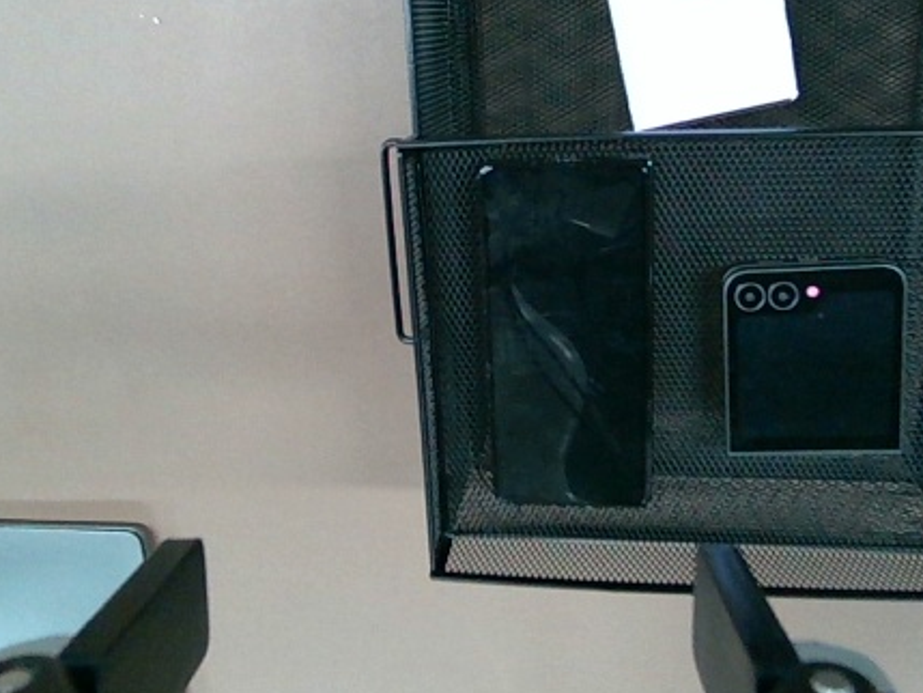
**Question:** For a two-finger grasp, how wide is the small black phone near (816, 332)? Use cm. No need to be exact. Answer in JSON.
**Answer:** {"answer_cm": 7}

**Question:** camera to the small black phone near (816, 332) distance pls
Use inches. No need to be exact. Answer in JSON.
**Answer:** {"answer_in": 13}

